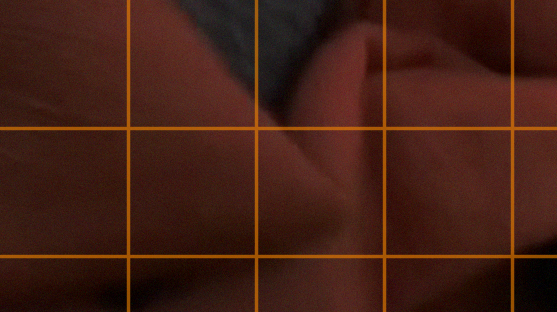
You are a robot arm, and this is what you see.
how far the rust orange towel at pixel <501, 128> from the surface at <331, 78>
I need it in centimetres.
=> 1.7 centimetres
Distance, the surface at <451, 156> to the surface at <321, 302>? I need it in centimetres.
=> 1.8 centimetres
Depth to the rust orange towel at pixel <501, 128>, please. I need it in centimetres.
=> 6.2 centimetres
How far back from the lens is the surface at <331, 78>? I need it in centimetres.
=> 6.5 centimetres
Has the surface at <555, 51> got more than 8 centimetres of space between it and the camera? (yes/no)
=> no
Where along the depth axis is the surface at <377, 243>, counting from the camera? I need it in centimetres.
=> 6.4 centimetres
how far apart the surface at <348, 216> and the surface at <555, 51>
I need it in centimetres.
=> 2.7 centimetres
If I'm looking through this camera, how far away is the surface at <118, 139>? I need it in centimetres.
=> 5.7 centimetres
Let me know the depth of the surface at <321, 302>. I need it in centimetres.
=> 6.2 centimetres
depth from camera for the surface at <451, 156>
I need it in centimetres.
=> 6.2 centimetres
